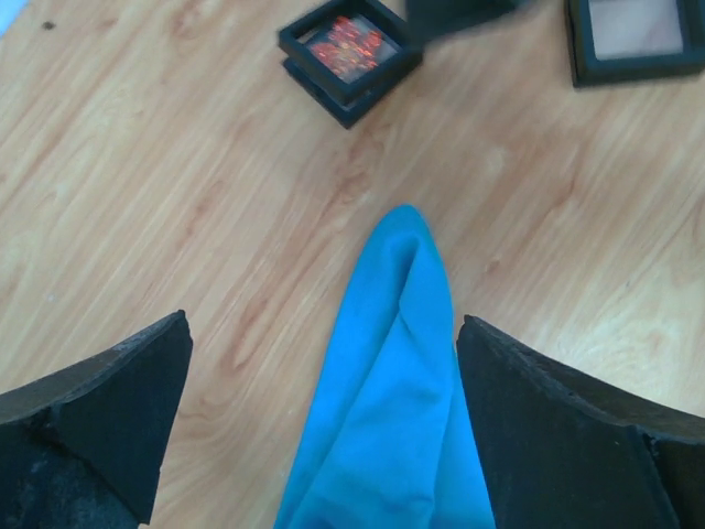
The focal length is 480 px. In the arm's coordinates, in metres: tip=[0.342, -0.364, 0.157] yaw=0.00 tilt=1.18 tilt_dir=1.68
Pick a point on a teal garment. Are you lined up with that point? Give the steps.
Teal garment: pixel (386, 473)
Spot straight below the gripper: (375, 359)
Offset right in the picture: about 0.005 m
Offset up in the picture: about -0.059 m
Picture right, in the arm's axes = (cos(yaw), sin(yaw)) = (cos(0.00), sin(0.00)) = (1.000, 0.000)
Picture up, in the arm's axes = (-sin(yaw), cos(yaw)) = (0.000, 1.000)
Move = offset right * picture right + offset up * picture up = 0.005 * (1.000, 0.000) + (-0.059) * (0.000, 1.000) = (0.005, -0.059) m
New position = tip + move = (0.342, -0.364) + (0.005, -0.059) = (0.347, -0.423) m
Distance to move = sqrt(0.005^2 + (-0.059)^2) = 0.059 m
Lined up (within 0.02 m)? 0.059 >= 0.02, so no
